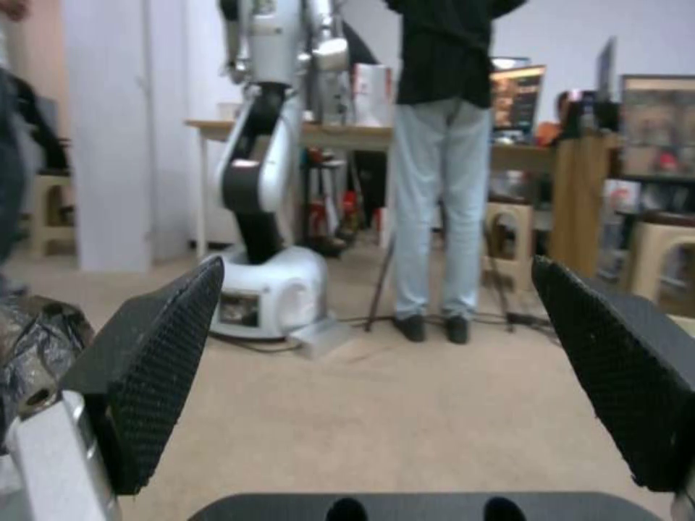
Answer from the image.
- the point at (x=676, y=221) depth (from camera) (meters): 1.346
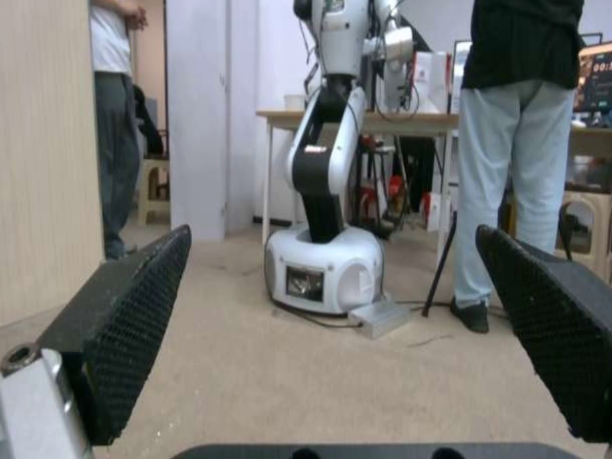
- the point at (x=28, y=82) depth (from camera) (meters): 1.113
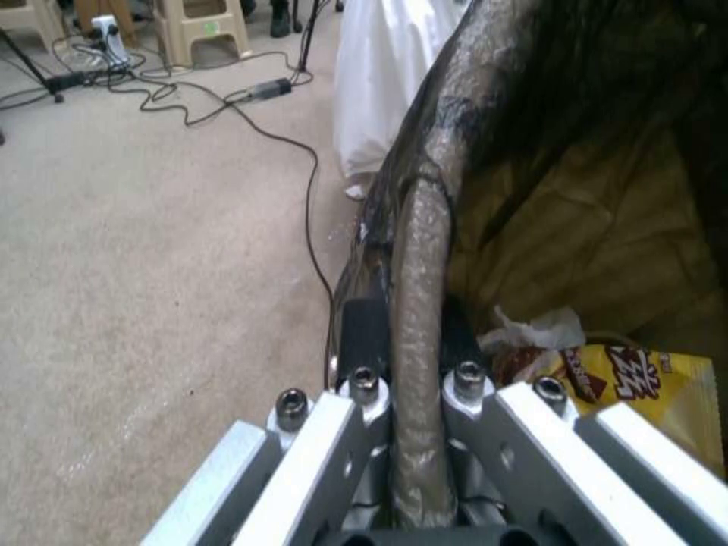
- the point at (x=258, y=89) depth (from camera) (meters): 1.408
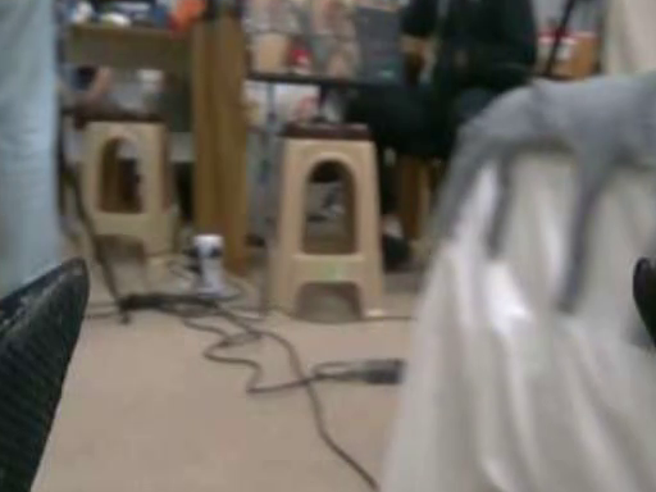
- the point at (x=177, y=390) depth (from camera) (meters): 1.340
